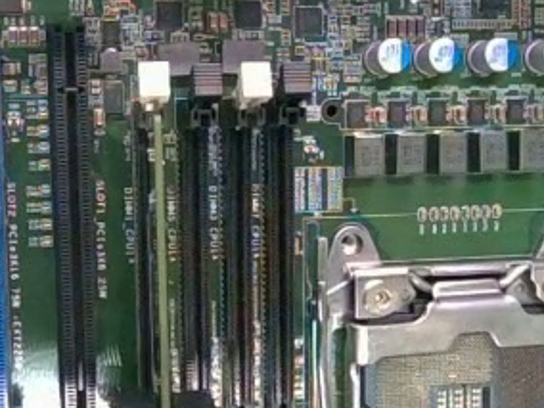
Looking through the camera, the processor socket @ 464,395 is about 20.1 cm away.
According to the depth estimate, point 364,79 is 18.9 cm from the camera.
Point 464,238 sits 19.9 cm from the camera.
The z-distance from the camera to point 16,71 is 16.7 cm.
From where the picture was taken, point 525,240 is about 20.4 cm away.
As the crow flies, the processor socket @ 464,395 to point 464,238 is 4.0 cm.
